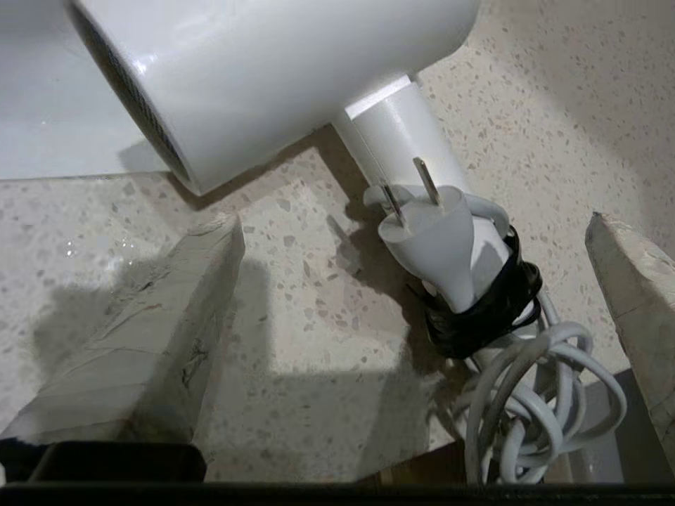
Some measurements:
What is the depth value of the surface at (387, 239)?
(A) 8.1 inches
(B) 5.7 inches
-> (B)
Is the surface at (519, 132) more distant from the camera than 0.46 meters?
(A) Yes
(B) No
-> (B)
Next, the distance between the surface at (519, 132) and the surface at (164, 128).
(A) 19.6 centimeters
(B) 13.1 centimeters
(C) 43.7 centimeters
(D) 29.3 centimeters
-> (A)
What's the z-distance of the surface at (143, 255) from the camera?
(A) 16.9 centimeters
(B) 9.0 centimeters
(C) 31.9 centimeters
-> (A)
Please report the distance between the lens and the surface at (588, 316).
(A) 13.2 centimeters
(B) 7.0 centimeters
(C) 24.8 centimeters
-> (C)
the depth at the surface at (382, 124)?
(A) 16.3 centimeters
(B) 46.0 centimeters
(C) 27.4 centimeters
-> (A)
